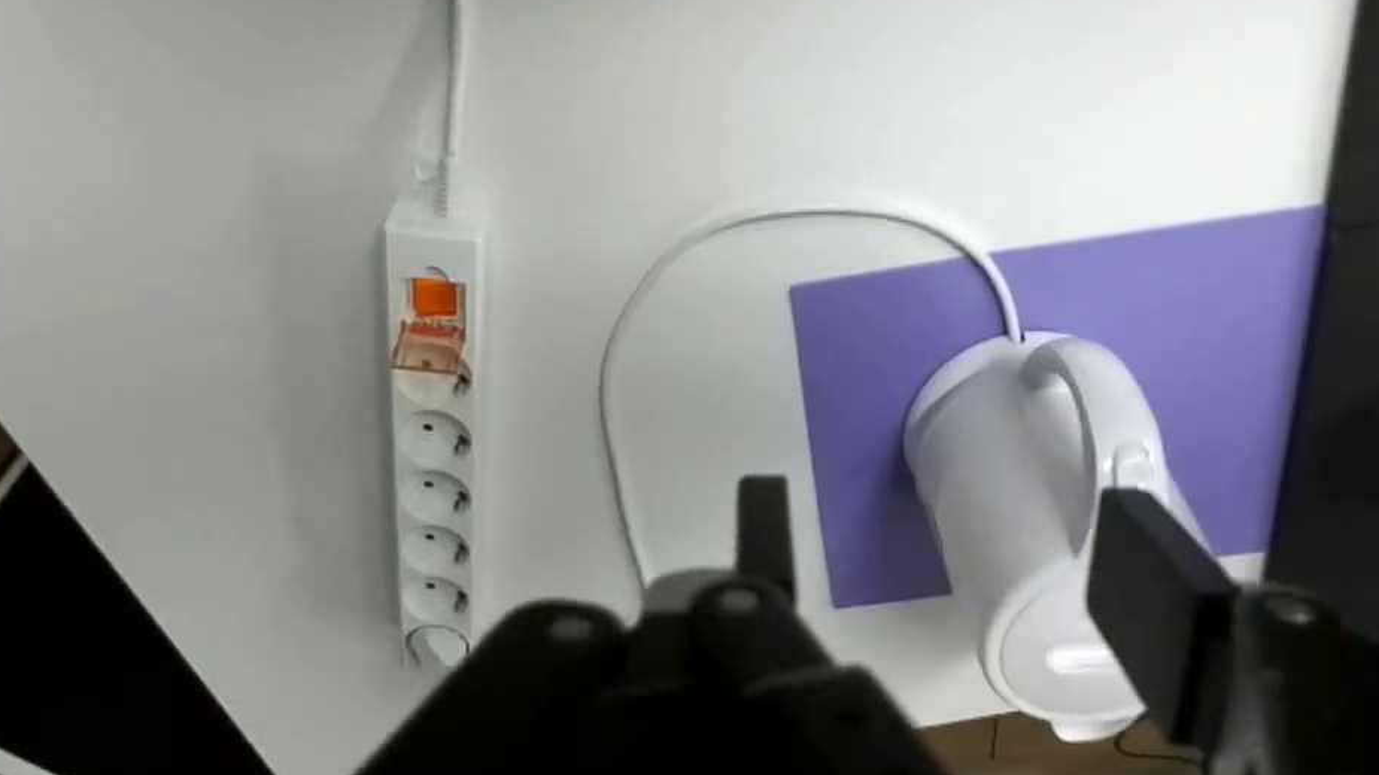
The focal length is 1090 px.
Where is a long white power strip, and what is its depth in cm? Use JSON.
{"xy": [436, 255], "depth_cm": 53.3}
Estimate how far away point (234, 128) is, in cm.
53.2
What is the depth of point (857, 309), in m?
0.611
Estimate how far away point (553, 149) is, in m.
0.547
